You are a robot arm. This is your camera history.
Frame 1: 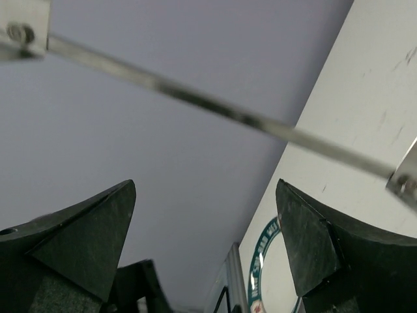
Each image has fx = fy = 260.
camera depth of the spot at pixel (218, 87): 0.608 meters
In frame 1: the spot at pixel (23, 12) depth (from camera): 0.150 meters
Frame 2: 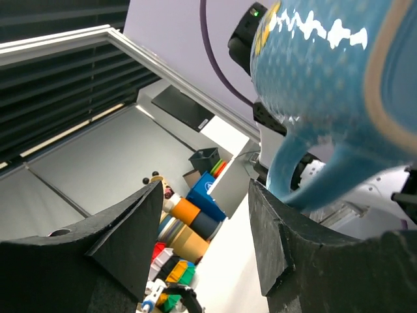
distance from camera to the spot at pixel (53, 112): 2.436 meters
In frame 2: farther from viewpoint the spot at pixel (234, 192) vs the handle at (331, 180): the spot at pixel (234, 192)
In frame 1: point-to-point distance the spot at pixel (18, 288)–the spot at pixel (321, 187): 0.421 meters
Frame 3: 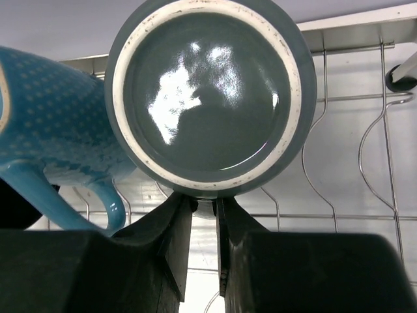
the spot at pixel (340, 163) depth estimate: 0.220 meters
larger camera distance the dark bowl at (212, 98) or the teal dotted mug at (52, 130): the teal dotted mug
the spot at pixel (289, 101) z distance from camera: 0.095 meters
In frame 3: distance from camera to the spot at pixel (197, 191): 0.107 meters
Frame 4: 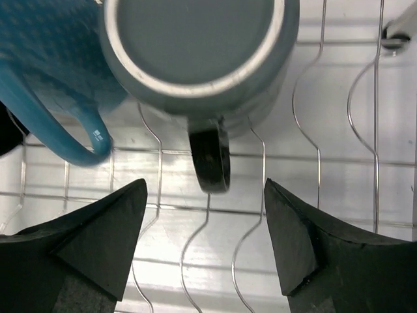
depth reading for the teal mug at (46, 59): 0.122 meters
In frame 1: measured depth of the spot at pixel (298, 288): 0.108 meters
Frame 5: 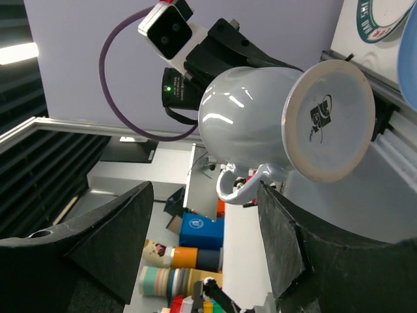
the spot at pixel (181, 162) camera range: 3.849 meters
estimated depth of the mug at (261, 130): 0.159 meters
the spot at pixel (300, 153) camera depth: 0.135 meters
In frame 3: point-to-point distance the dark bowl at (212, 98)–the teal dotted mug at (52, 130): 0.080 meters
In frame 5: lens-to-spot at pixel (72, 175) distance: 3.390 meters
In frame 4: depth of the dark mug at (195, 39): 0.099 meters
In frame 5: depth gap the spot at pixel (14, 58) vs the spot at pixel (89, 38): 1.510 meters
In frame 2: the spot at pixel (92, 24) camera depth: 2.241 meters
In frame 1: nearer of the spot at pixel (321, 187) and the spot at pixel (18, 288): the spot at pixel (18, 288)
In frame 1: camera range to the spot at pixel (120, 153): 0.654 meters
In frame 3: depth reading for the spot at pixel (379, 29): 0.167 meters
